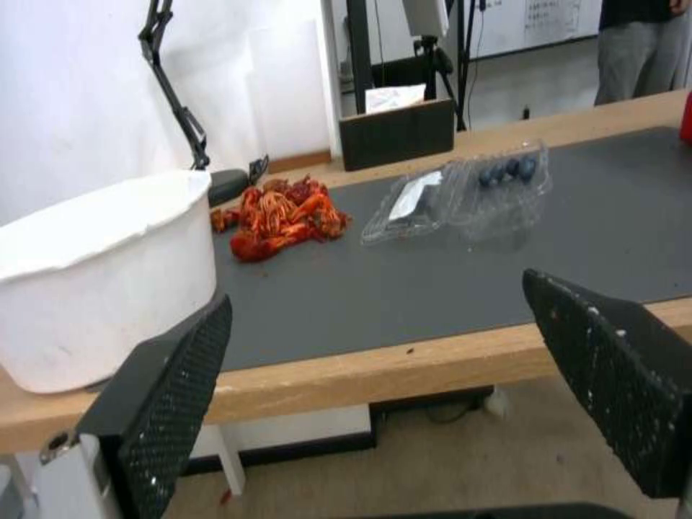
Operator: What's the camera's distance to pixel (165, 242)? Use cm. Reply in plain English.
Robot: In this image, the depth of pixel (165, 242) is roughly 29.1 cm.
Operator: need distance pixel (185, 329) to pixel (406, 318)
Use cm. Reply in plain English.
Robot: Pixel (185, 329) and pixel (406, 318) are 22.1 cm apart.
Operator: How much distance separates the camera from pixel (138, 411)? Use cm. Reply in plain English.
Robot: The camera is separated from pixel (138, 411) by 7.1 cm.
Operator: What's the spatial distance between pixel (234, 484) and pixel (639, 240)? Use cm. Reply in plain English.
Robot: The distance from pixel (234, 484) to pixel (639, 240) is 113.6 cm.
